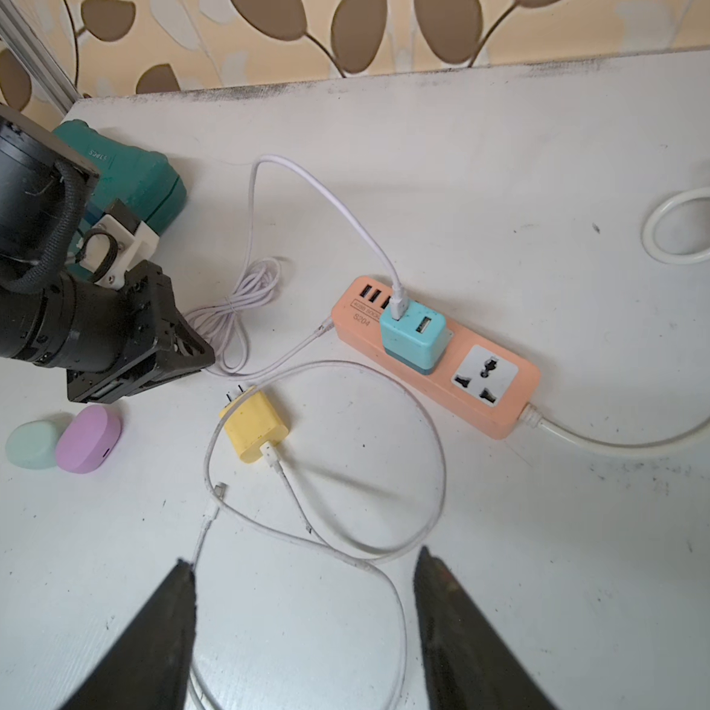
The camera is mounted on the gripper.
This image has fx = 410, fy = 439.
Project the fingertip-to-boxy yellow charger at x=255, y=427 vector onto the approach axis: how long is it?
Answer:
20.4 centimeters.
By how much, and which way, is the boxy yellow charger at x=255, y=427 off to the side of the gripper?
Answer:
Left by 3.8 centimeters.
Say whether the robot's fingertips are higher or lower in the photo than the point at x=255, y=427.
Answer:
Lower.
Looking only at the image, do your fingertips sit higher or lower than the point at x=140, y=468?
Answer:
Lower.
